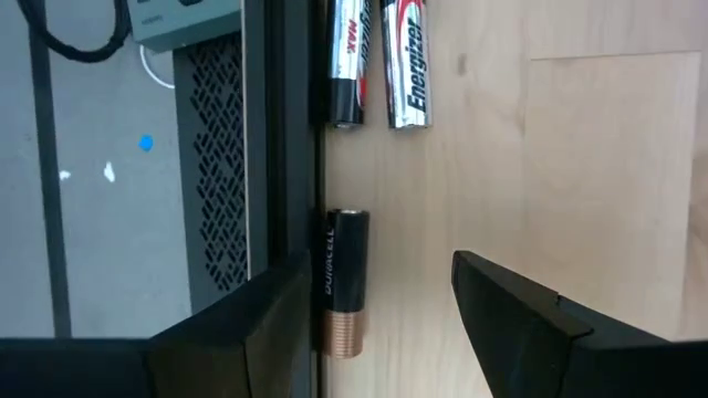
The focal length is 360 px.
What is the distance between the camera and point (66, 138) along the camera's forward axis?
1.15 m

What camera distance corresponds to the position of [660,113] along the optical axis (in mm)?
103

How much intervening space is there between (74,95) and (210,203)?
41.92 inches

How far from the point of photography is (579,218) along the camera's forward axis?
0.359 feet

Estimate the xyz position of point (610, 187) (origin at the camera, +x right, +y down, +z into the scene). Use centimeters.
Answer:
(7.6, -0.5, 10.7)

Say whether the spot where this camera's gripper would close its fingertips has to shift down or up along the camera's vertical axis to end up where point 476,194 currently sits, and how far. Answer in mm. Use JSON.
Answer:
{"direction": "up", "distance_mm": 22}

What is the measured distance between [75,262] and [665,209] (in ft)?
5.03

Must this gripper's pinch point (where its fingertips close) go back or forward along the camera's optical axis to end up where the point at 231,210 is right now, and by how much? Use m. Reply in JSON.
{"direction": "forward", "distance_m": 0.309}

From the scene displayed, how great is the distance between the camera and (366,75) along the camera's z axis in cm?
11.6

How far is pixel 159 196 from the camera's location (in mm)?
1121

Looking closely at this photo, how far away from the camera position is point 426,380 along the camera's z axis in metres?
0.12

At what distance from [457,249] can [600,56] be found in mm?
71

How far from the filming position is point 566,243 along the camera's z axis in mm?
111

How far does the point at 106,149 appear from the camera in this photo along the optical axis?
1.13 metres

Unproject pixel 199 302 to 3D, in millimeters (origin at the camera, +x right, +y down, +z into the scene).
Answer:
(-194, 123, 440)

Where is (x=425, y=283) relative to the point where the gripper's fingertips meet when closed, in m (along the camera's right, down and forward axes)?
(0.013, 0.008, 0.011)

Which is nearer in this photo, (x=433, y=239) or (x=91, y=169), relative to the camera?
(x=433, y=239)

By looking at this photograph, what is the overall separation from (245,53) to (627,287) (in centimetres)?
13.6

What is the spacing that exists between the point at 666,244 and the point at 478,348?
0.07 m

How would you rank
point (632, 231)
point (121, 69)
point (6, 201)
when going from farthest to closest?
point (6, 201)
point (121, 69)
point (632, 231)

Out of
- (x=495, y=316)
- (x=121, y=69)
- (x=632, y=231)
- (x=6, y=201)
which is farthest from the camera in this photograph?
(x=6, y=201)

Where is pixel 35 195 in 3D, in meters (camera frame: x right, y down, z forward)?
(-1.087, -0.027, 1.200)

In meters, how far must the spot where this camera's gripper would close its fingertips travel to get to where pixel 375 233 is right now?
0.01

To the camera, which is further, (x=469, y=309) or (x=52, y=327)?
(x=52, y=327)

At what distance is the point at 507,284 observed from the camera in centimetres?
8.0

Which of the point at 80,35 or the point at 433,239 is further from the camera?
the point at 80,35

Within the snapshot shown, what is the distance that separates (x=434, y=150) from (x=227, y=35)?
37.2 cm
